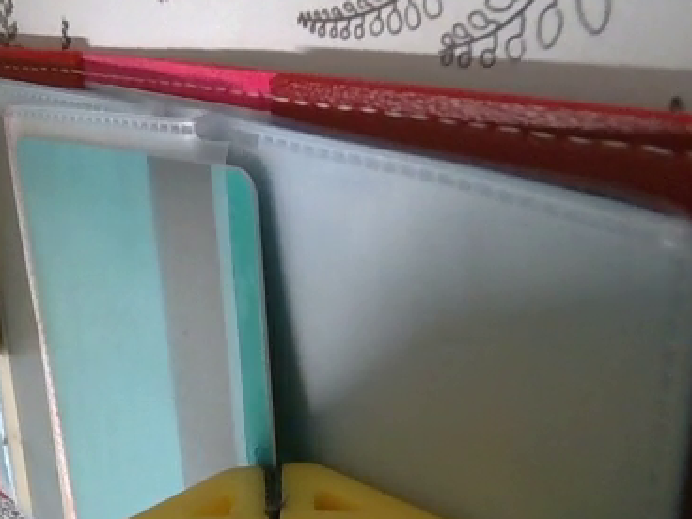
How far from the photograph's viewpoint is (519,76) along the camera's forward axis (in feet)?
0.22

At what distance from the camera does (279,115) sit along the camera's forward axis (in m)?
0.08

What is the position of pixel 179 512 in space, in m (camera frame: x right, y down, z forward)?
(-0.018, 0.027, 0.077)

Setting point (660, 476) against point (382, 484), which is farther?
point (382, 484)

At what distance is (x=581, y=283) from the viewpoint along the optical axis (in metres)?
0.06

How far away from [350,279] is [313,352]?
1.2cm

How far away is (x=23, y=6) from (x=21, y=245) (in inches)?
1.60

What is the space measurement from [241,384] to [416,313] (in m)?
0.03

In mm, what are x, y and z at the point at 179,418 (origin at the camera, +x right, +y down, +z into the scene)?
(-24, 22, 103)

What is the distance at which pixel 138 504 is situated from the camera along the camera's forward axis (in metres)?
0.12

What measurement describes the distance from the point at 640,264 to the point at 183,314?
0.06 m

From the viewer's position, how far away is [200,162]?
0.281 ft

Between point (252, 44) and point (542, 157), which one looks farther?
point (252, 44)

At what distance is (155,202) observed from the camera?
0.306 feet

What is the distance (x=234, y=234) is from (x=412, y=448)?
3.1cm

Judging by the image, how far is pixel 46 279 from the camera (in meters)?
0.12

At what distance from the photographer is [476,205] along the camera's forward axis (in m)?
0.07

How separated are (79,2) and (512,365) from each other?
0.08 meters

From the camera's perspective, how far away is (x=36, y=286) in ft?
0.40

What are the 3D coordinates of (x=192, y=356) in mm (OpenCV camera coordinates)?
(-20, 13, 97)

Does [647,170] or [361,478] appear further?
[361,478]
